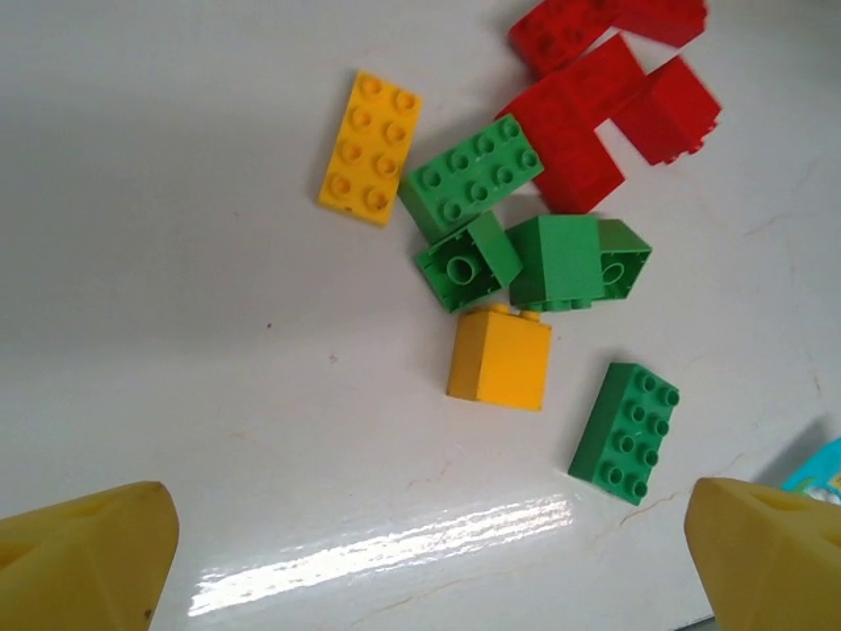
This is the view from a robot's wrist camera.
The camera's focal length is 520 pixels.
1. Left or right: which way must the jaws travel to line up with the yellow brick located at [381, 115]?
Hmm, left.
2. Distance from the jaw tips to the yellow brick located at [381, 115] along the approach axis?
Around 0.175 m forward.
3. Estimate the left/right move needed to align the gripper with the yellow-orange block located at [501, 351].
Should be 0.031 m right.
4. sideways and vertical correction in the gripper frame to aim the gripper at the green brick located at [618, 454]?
Shift 0.093 m right and 0.097 m down.
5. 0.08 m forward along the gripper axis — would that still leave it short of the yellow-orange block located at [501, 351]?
yes
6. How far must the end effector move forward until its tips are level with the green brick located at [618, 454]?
It's 0.127 m.
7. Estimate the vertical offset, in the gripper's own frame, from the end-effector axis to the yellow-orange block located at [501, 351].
Go 0.036 m down.
